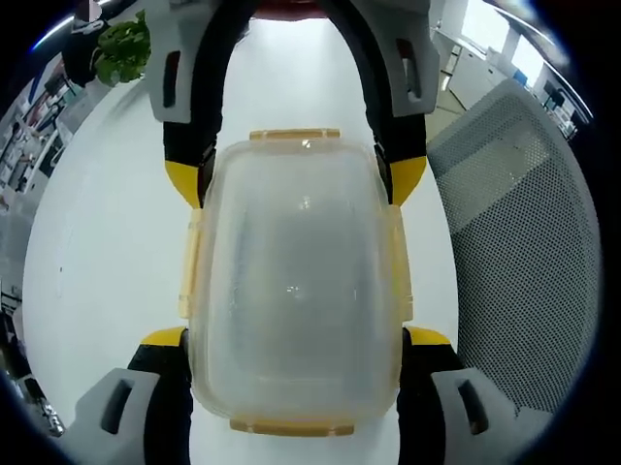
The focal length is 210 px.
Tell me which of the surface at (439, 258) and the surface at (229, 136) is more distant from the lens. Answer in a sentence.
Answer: The surface at (229, 136) is farther.
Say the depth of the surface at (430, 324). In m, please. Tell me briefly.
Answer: Roughly 0.147 metres from the viewpoint.
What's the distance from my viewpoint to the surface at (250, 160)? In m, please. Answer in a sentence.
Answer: That's 0.148 metres.
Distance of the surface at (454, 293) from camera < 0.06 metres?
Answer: No
